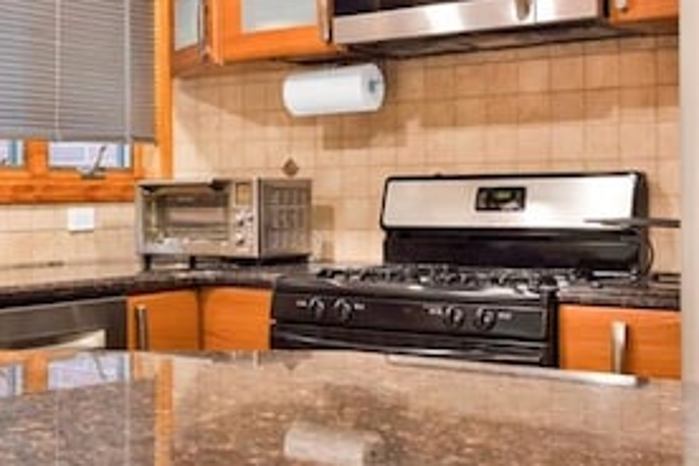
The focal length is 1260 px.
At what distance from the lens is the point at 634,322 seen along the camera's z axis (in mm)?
2909

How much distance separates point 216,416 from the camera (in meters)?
1.06

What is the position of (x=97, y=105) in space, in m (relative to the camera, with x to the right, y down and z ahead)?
(-0.84, -0.43, 4.16)

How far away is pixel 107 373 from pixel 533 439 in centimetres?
54

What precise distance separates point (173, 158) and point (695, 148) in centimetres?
221

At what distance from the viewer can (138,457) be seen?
87 cm

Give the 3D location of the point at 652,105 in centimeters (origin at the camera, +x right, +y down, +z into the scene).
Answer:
(81, -34, 357)

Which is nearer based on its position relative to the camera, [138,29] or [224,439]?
[224,439]

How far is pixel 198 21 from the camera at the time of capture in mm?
4066

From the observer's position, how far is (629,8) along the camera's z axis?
3199 millimetres

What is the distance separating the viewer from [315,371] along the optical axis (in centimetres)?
137

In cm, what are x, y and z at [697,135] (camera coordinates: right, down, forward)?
(68, -19, 263)

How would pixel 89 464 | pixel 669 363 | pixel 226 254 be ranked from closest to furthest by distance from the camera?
pixel 89 464 → pixel 669 363 → pixel 226 254

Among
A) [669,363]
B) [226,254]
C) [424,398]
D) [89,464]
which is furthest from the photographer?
[226,254]

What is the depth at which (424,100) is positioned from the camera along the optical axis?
12.9 feet

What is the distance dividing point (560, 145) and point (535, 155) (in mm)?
79

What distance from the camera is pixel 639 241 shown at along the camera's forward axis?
11.6 ft

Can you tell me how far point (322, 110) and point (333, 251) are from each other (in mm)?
497

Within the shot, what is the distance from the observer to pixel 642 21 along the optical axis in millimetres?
3242

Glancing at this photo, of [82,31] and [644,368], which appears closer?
[644,368]

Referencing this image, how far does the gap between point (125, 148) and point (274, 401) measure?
3.35 metres

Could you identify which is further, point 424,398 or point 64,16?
point 64,16

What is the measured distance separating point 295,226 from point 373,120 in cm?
42
